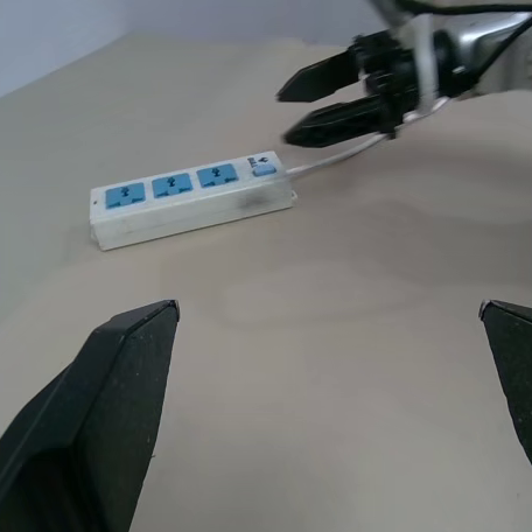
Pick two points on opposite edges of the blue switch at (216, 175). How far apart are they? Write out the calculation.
Real size ~ 3.1 cm
Opposite edges: (200, 179), (235, 171)
Size in the image = sqrt((235 - 200)**2 + (179 - 171)**2) = 36 px
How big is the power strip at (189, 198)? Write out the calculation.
Real size ~ 16.7 cm
Opposite edges: (90, 221), (287, 177)
Size in the image = sqrt((287 - 90)**2 + (221 - 177)**2) = 202 px
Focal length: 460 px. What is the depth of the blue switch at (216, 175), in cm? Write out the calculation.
Depth = focal length * real size / size in the image = 460 * 3.1 / 36 = 39.6 cm
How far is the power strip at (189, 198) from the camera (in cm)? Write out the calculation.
Depth = focal length * real size / size in the image = 460 * 16.7 / 202 = 38.0 cm
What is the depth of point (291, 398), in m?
0.274
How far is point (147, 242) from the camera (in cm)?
39.6
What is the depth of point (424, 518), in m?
0.221
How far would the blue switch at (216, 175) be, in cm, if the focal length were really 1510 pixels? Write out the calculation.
Depth = focal length * real size / size in the image = 1510 * 3.1 / 36 = 130.0 cm
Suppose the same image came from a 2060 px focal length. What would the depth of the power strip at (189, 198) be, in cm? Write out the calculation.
Depth = focal length * real size / size in the image = 2060 * 16.7 / 202 = 170.3 cm
